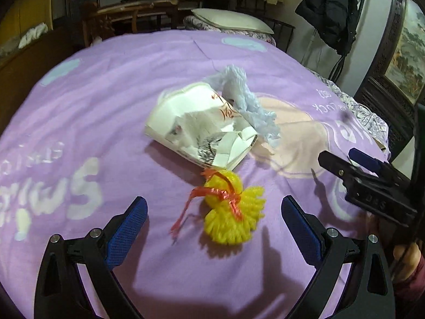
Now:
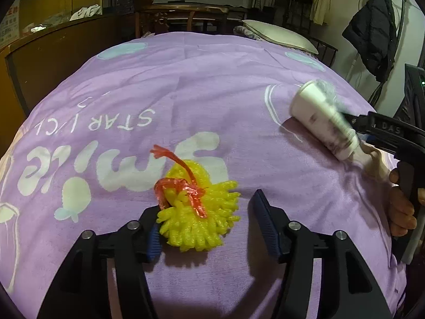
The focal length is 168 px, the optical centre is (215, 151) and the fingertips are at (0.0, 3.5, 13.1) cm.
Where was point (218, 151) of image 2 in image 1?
[98, 175]
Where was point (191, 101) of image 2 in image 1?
[89, 126]
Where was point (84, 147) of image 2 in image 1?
[25, 183]
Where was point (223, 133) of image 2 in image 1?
[104, 156]
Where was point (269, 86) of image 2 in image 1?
[165, 90]
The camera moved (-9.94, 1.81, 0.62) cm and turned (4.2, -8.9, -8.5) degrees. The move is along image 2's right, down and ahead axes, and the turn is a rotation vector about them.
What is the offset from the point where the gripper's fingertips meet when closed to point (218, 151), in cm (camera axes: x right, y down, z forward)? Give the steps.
Match in image 1: (98, 175)
Lens distortion: too large to triangulate
Estimated depth ≈ 14.2 cm
Right of the camera = (x − centre x) × depth / focal length = (218 − 215) × 14.2 / 168 = 0.3 cm
Down from the camera = (y − centre y) × depth / focal length = (151 − 151) × 14.2 / 168 = 0.0 cm
From the fingertips = (right, down, depth) − fingertips = (0.3, 0.0, 14.2) − (0.0, 3.5, 13.1) = (0.3, -3.5, 1.1) cm
Is that point where the fingertips would close? no
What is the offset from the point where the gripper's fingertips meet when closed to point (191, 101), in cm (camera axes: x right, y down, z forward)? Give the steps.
Match in image 1: (89, 126)
Lens distortion: too large to triangulate
Estimated depth ≈ 18.7 cm
Right of the camera ≈ -2.8 cm
Down from the camera ≈ -5.7 cm
From the fingertips = (right, down, depth) − fingertips = (-2.8, -5.7, 18.7) − (0.0, 3.5, 13.1) = (-2.8, -9.2, 5.6) cm
Is that point where the fingertips would close? no
